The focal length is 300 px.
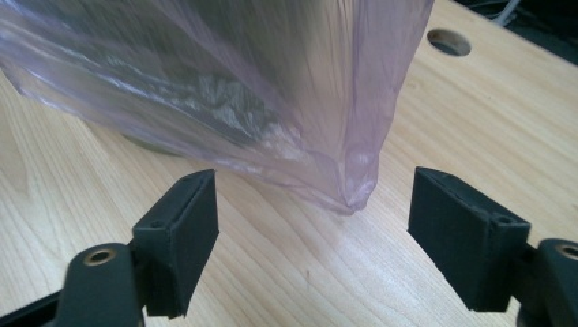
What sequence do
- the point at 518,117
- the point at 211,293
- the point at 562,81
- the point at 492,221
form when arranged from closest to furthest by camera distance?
the point at 492,221
the point at 211,293
the point at 518,117
the point at 562,81

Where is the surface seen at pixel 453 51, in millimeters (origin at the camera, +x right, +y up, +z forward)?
(180, 122, 320)

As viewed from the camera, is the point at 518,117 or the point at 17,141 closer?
the point at 17,141

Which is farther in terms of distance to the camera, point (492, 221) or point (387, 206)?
point (387, 206)

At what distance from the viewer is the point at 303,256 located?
0.600 ft

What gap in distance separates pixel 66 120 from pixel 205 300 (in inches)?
6.69

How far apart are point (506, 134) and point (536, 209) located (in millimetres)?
72

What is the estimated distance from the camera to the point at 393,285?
0.179 metres

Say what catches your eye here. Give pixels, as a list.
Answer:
- bag (273, 102)

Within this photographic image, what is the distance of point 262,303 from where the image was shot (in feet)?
0.547

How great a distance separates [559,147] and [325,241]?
230 mm

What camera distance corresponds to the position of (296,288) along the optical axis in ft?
0.567

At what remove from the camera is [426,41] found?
32.1cm

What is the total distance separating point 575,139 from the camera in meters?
0.262

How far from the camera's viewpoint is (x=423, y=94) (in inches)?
10.78

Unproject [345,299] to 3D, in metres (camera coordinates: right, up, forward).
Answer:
(0.033, -0.079, 0.172)

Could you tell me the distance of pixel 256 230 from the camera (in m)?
0.189

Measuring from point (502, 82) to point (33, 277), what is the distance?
40.7 centimetres
